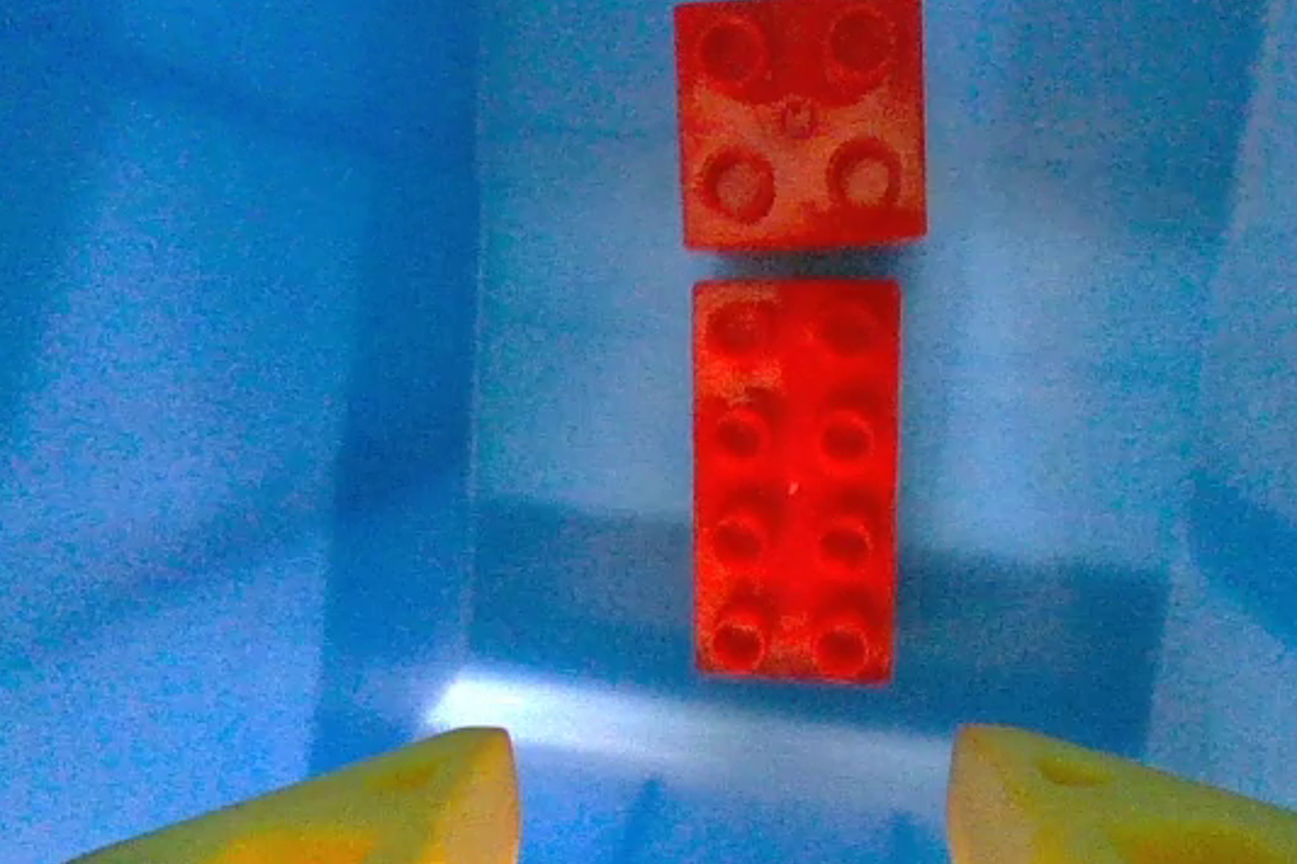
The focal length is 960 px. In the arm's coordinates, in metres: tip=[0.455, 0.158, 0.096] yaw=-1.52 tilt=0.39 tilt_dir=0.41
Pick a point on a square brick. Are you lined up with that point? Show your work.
Square brick: at (804, 118)
Going straight down, the gripper lands at: (781, 605)
Gap right in the picture ≈ 0.006 m
Gap up in the picture ≈ 0.070 m
Picture right, in the arm's axes = (cos(yaw), sin(yaw)) = (cos(-1.52), sin(-1.52)) = (0.051, -0.999)
Picture up, in the arm's axes = (-sin(yaw), cos(yaw)) = (0.999, 0.051)
Move = gap right × picture right + gap up × picture up = 0.006 × (0.051, -0.999) + 0.070 × (0.999, 0.051) = (0.070, -0.002) m
Goal = tip + move = (0.455, 0.158) + (0.070, -0.002) = (0.525, 0.156) m
Distance to move = √(0.070² + (-0.002)²) = 0.070 m
Lined up (within 0.02 m)? 0.070 ≥ 0.02, so no
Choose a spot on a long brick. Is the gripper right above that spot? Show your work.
Long brick: at (799, 478)
Going straight down, the gripper lands at: (781, 605)
Gap right in the picture ≈ 0.003 m
Gap up in the picture ≈ 0.021 m
Picture right, in the arm's axes = (cos(yaw), sin(yaw)) = (cos(-1.52), sin(-1.52)) = (0.051, -0.999)
Picture up, in the arm's axes = (-sin(yaw), cos(yaw)) = (0.999, 0.051)
Move = gap right × picture right + gap up × picture up = 0.003 × (0.051, -0.999) + 0.021 × (0.999, 0.051) = (0.021, -0.002) m
Goal = tip + move = (0.455, 0.158) + (0.021, -0.002) = (0.476, 0.156) m
Distance to move = √(0.021² + (-0.002)²) = 0.021 m
Lined up (within 0.02 m)? 0.021 ≥ 0.02, so no
